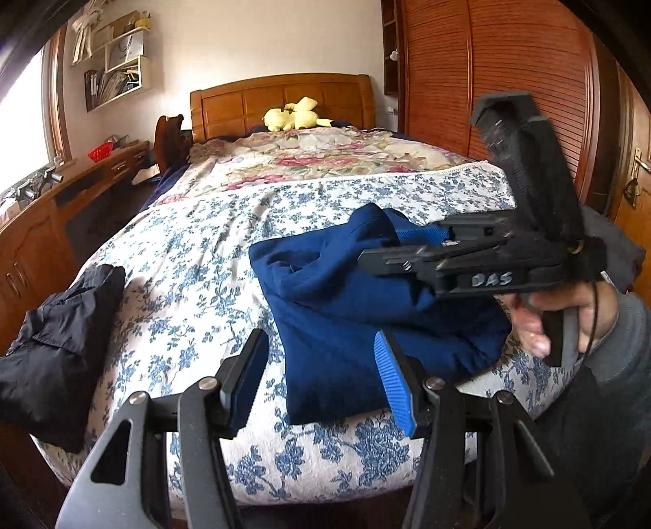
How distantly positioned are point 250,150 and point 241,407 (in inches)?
58.59

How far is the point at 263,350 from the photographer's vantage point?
106mm

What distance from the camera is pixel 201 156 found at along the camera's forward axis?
127.0cm

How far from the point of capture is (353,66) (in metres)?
1.570

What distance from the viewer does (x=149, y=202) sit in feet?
2.603

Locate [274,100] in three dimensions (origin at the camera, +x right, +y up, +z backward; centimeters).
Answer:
(-37.3, 130.1, -154.9)

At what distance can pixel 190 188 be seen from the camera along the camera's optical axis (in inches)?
33.07

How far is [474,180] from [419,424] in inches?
34.41

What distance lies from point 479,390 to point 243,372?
0.238m

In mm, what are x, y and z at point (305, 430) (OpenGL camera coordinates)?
(-15, -136, -183)

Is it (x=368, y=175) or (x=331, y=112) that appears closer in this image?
(x=368, y=175)

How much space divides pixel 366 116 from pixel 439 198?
1.569 metres

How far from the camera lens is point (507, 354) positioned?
224mm

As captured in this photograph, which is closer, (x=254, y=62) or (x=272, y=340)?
(x=272, y=340)

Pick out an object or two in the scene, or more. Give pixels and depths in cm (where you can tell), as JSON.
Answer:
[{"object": "bed", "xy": [195, 260], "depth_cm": 43.3}, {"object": "headboard", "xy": [243, 101], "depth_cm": 150.1}, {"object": "black garment", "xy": [61, 346]}, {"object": "yellow plush", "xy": [297, 116], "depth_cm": 152.3}, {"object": "pink floral quilt", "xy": [325, 159], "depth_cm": 105.2}, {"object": "blue garment", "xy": [346, 309]}]

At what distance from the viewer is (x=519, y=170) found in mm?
95

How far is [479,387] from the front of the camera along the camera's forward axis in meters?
0.201

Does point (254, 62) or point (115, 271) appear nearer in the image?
point (115, 271)
